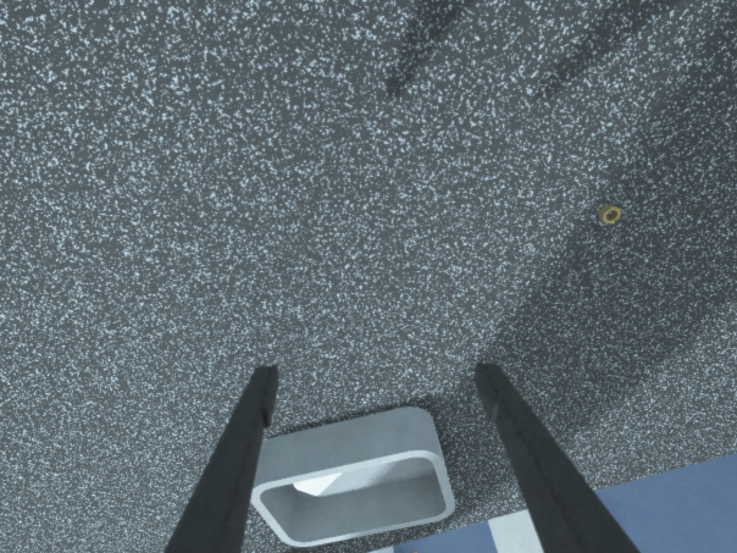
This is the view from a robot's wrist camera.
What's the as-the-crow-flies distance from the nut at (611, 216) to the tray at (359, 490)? Just about 31.2 cm.
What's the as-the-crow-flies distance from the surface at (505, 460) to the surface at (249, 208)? Just about 31.9 cm.
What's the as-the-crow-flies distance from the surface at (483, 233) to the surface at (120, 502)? Just about 40.4 cm.
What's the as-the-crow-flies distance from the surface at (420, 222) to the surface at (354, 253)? Just about 4.4 cm.
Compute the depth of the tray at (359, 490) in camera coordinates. About 36.2 cm from the camera.
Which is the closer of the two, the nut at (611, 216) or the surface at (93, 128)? The surface at (93, 128) is nearer.
